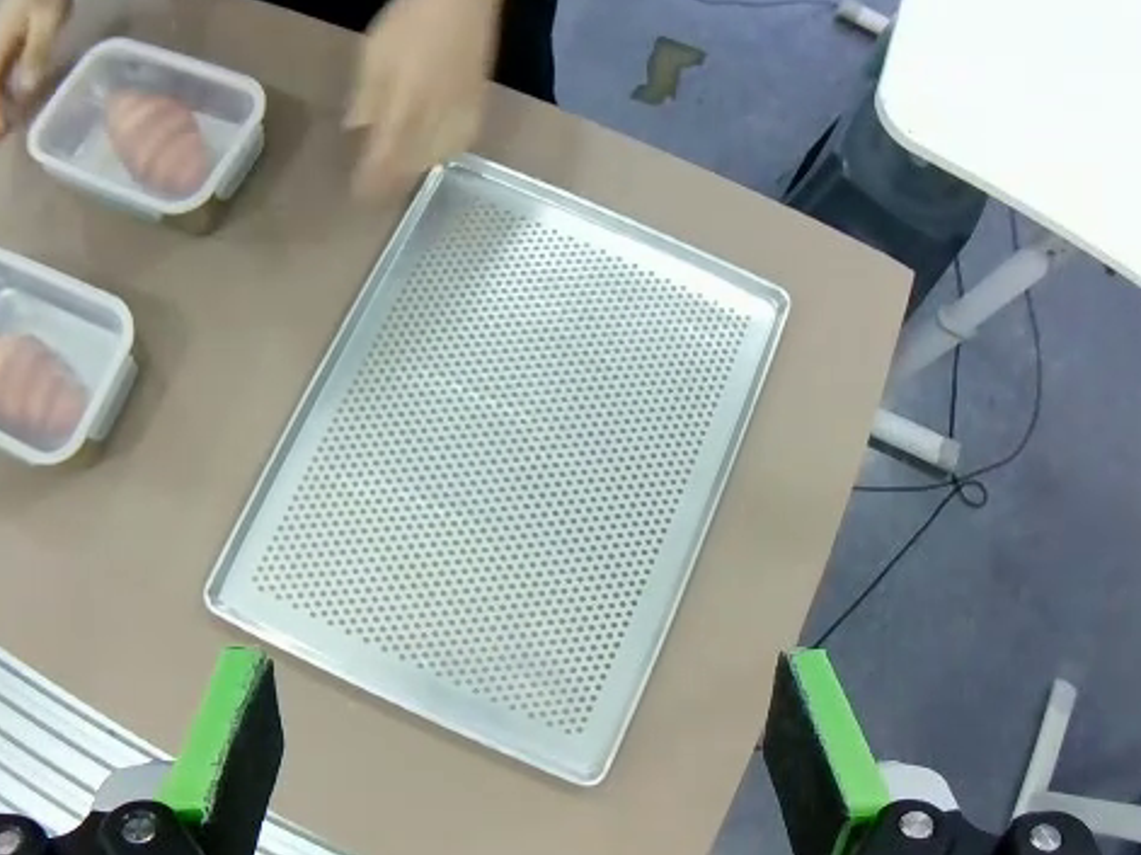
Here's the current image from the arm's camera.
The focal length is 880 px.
In reality, the perforated metal tray @ (509, 458) is 0.310 m wide.
The scene depth at the perforated metal tray @ (509, 458) is 0.633 m.
